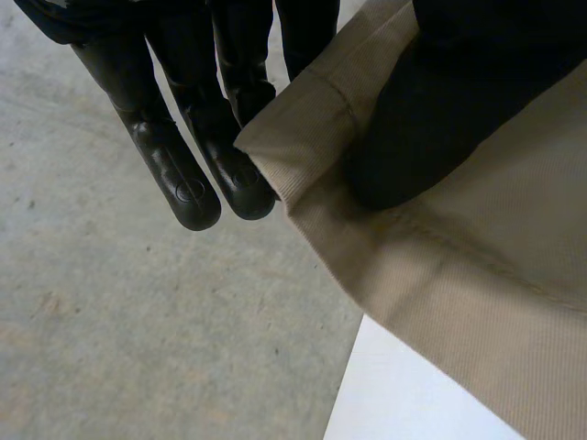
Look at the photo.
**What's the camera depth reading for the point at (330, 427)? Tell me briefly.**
The distance from the camera to the point at (330, 427) is 479 mm.

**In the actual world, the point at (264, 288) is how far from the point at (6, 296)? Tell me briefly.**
A string stretched from the point at (264, 288) to the point at (6, 296) would measure 346 mm.

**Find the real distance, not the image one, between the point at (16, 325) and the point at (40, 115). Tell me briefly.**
The distance separating the point at (16, 325) and the point at (40, 115) is roughly 293 mm.

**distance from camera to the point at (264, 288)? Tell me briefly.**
In camera coordinates, the point at (264, 288) has a depth of 510 mm.

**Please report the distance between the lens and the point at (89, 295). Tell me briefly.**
In camera coordinates, the point at (89, 295) has a depth of 488 mm.

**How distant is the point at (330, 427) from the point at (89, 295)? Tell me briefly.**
The distance separating the point at (89, 295) and the point at (330, 427) is roughly 372 mm.

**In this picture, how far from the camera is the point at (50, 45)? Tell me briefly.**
Looking through the camera, the point at (50, 45) is about 521 mm away.

